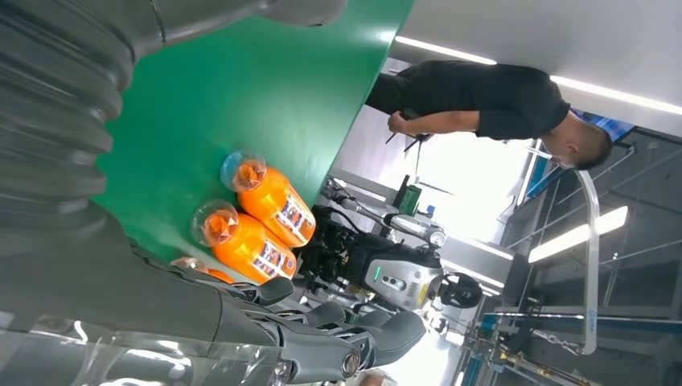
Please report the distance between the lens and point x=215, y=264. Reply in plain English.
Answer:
19.2 inches from the camera.
